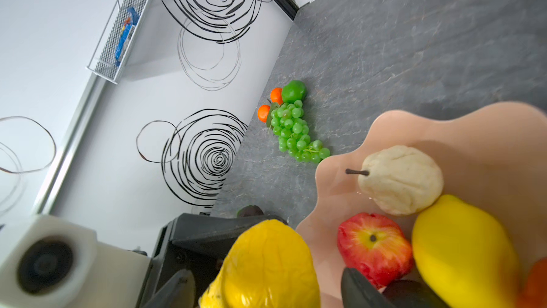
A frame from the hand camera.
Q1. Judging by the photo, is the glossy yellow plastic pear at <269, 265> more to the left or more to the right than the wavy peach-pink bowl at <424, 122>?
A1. left

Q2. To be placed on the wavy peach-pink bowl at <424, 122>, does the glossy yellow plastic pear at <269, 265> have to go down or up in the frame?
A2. up

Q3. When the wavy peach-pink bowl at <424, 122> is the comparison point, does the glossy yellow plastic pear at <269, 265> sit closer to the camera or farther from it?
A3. closer

